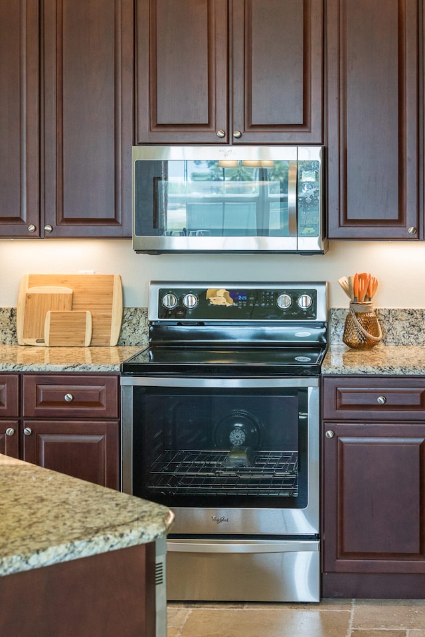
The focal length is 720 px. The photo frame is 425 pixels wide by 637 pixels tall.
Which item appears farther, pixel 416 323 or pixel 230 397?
pixel 416 323

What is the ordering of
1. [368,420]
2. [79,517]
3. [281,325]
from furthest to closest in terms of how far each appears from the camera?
1. [281,325]
2. [368,420]
3. [79,517]

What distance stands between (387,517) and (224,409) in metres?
0.71

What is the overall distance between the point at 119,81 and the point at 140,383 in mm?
1239

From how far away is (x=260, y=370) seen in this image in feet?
8.52

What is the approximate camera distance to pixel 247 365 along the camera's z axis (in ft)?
8.52

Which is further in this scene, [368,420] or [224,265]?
[224,265]

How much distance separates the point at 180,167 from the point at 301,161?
1.56ft

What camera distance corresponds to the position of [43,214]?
2.99 metres

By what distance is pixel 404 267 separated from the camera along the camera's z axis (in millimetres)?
3215

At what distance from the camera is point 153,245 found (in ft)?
9.47

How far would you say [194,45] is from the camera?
9.50 ft

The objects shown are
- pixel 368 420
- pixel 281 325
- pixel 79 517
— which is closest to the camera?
pixel 79 517

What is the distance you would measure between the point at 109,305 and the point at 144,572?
226 centimetres

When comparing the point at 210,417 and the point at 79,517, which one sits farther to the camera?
the point at 210,417

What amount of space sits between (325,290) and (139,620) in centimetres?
222

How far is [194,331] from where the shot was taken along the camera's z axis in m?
3.13

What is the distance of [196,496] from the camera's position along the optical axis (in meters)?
2.66

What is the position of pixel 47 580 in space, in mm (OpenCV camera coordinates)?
(-223, 355, 979)

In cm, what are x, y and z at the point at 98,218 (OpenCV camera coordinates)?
(-47, -41, 297)

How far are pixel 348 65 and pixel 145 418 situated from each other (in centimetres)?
158

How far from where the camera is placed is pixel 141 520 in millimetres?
1004

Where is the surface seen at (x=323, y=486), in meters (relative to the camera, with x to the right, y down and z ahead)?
(0.40, 0.61, 2.63)
